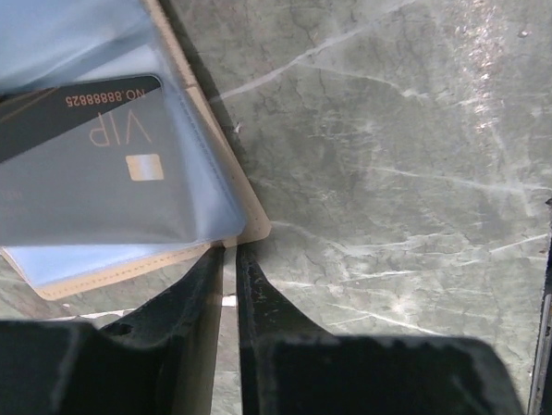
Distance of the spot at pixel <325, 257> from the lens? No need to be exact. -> 15 centimeters
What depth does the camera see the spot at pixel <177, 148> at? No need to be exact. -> 12 centimeters
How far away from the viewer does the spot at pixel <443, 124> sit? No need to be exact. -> 12 centimeters
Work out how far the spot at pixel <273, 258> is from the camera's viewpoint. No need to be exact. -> 15 centimeters
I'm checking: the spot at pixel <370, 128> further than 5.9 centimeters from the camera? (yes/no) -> Yes
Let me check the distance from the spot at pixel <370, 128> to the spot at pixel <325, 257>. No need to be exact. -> 5 centimeters
